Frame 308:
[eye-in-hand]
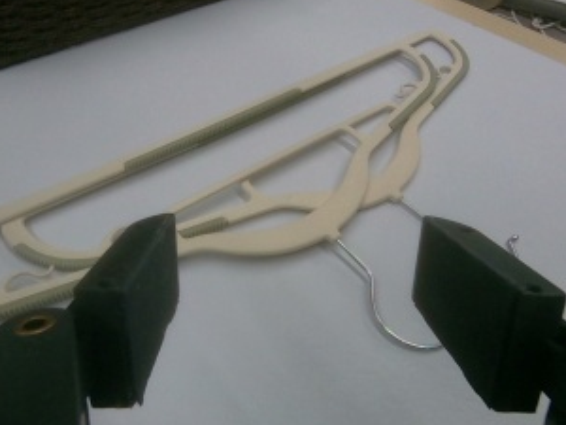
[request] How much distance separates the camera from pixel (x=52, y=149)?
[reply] 28.0 cm
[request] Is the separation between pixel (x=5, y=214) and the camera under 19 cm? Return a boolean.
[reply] false
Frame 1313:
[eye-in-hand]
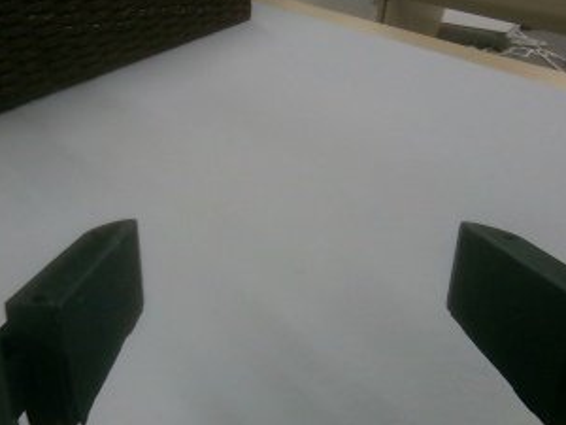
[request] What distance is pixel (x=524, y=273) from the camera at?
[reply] 7.8 cm
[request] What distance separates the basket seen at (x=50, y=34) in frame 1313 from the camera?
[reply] 35.3 cm
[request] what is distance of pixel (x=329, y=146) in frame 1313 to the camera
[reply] 31.9 cm
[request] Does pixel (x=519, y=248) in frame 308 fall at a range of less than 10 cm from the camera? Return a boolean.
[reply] false
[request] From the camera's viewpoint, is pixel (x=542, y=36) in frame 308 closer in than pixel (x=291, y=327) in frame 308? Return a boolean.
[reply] false
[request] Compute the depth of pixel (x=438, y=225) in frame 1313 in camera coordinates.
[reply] 26.0 cm
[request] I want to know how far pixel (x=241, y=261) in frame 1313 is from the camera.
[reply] 23.5 cm
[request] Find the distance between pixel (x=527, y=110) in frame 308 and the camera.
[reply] 34.7 cm
